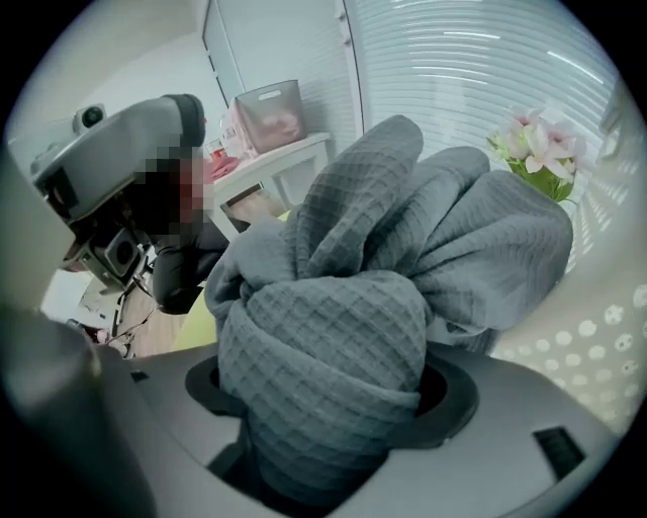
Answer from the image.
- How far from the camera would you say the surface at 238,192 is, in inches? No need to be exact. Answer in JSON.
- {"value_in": 18}
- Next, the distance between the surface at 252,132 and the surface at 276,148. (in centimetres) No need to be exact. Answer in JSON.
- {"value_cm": 12}
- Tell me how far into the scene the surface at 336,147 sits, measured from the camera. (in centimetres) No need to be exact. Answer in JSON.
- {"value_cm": 60}
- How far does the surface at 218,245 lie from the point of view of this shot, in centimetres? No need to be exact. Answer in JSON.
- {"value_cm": 66}
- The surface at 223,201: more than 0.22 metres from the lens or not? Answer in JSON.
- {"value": true}
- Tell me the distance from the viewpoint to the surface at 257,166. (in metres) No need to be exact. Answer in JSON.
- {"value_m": 0.46}
